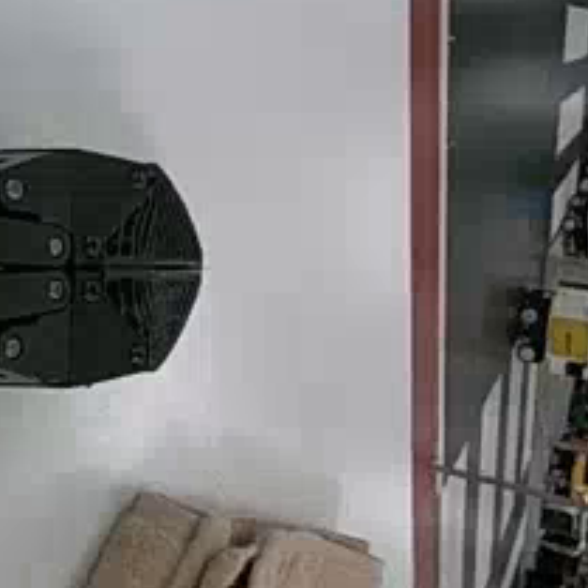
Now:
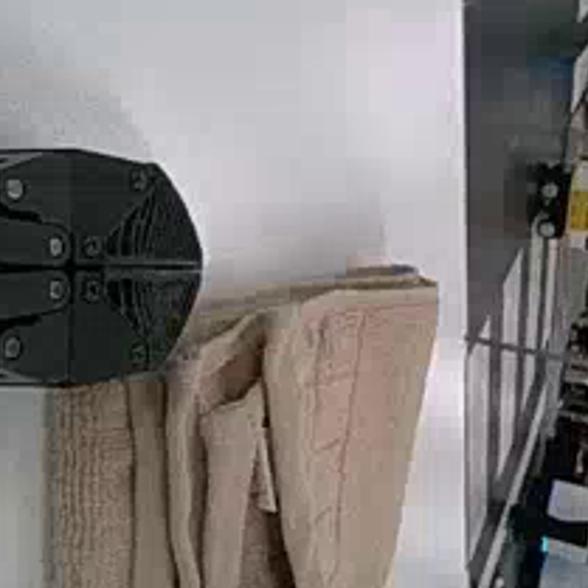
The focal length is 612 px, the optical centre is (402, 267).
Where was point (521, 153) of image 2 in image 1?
[501, 279]
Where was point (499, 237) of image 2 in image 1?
[479, 361]
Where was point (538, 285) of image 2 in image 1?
[518, 411]
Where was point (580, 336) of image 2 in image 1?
[562, 459]
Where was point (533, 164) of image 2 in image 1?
[512, 289]
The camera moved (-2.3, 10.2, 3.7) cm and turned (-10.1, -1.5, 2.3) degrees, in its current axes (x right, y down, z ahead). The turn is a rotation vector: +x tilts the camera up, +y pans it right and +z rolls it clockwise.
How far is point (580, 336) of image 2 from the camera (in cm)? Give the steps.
Match in image 1: (562, 459)
Lens distortion: small
With the camera's turn undone = (562, 459) rotated by (10.1, 1.5, -2.3) degrees = (578, 340)
Shift in y = 340 - 336 = 4 px, too small to triangulate
Estimated depth ≈ 871.1 cm
